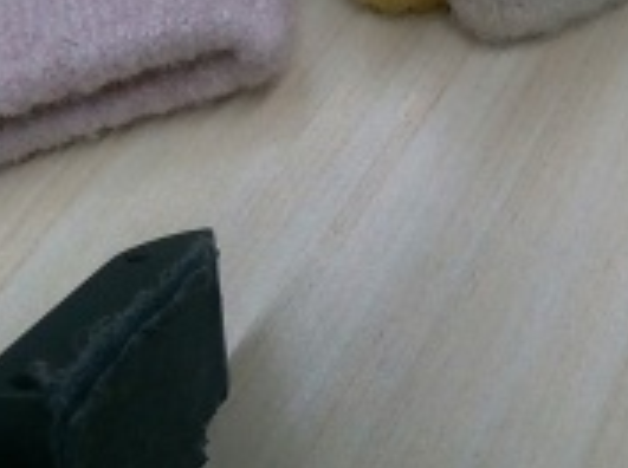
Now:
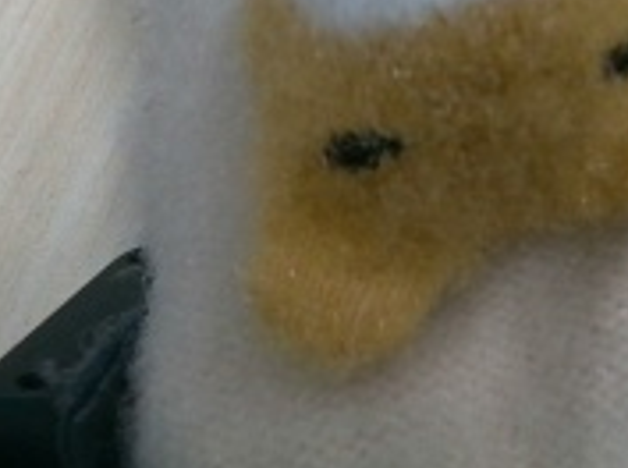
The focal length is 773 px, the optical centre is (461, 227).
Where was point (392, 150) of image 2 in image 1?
out of view
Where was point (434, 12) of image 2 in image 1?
out of view
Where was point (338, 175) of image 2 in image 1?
out of view
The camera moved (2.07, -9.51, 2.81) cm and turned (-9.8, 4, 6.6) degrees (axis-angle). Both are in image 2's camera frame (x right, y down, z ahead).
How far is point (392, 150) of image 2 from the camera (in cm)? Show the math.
Same point in image 1: out of view, so can't triangulate
Depth ≈ 5.0 cm
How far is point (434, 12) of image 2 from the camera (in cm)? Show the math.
Same point in image 1: out of view, so can't triangulate
Depth ≈ 4.5 cm
